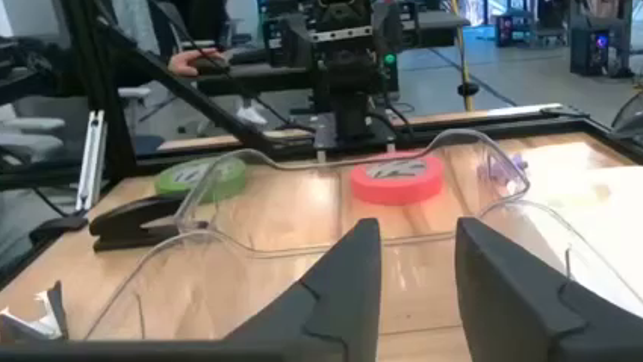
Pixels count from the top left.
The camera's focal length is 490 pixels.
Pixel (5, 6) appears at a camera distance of 3.651 m.
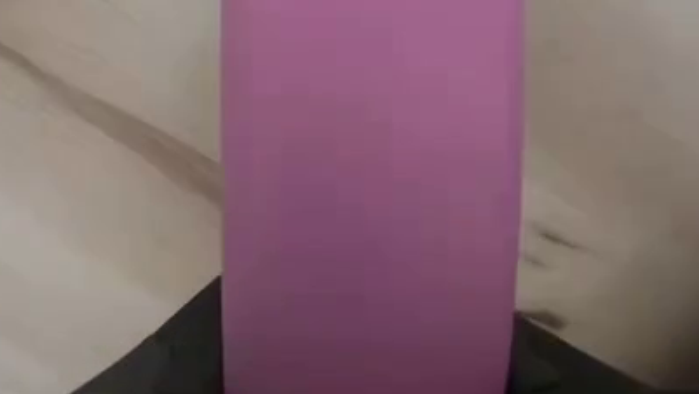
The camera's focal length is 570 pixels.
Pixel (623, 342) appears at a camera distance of 0.181 m.
